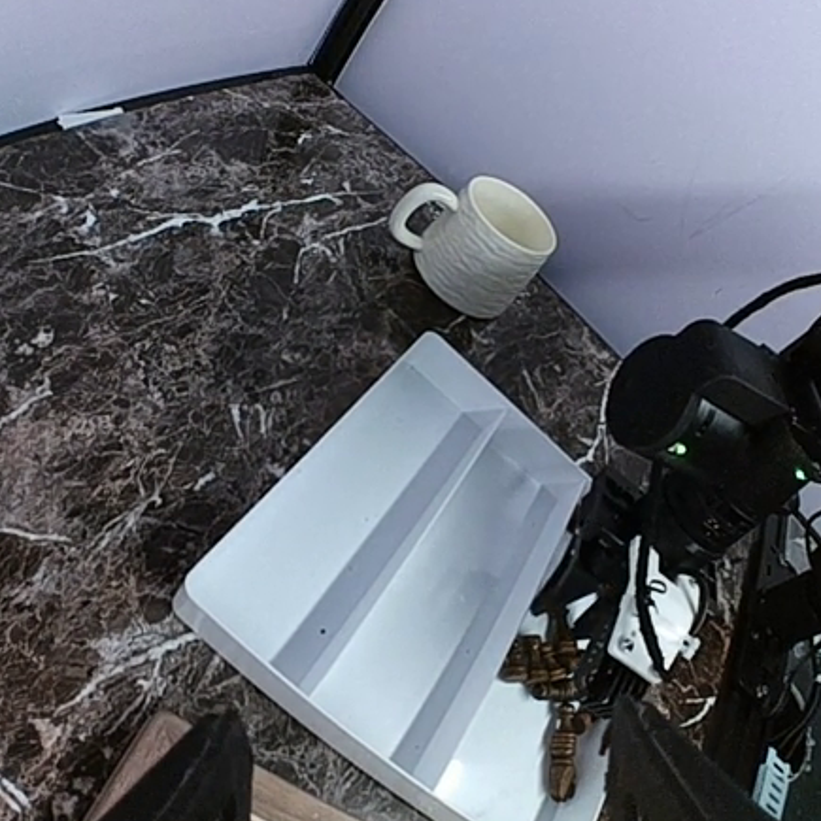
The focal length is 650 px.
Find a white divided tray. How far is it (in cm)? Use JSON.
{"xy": [368, 593], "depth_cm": 35.8}
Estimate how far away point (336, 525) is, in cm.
37.5
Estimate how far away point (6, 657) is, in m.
0.244
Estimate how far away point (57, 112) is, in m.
0.450
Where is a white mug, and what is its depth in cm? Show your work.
Pixel: (487, 246)
Edges: (422, 185), (524, 286)
Size in the image = sqrt((524 - 422)^2 + (286 - 185)^2) = 144 px
True size ≈ 11.9 cm
Distance from the camera = focal length * true size / size in the image = 650 * 11.9 / 144 = 53.7 cm
